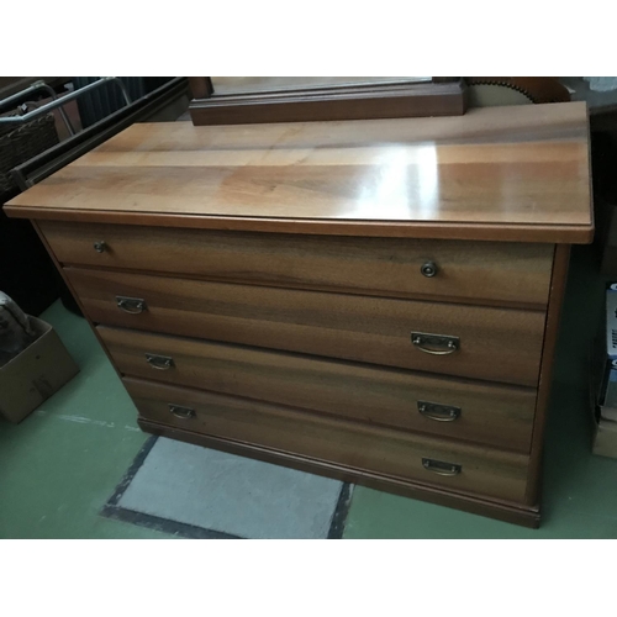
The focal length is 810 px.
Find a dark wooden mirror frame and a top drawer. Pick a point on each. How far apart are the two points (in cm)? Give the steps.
Dark wooden mirror frame: pixel (327, 101), depth ≈ 191.3 cm
Top drawer: pixel (316, 262), depth ≈ 166.6 cm
Difference in the image plane ≈ 39.2 cm
Depth difference = 191.3 − 166.6 = 24.7 cm
Distance = √(difference in the image plane² + depth difference²) = √(39.2² + 24.7²) = 46.3 cm
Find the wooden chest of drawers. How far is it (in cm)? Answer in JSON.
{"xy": [337, 291], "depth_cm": 170.0}
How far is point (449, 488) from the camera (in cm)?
200.9
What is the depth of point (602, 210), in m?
2.48
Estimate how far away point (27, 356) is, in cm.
246.3
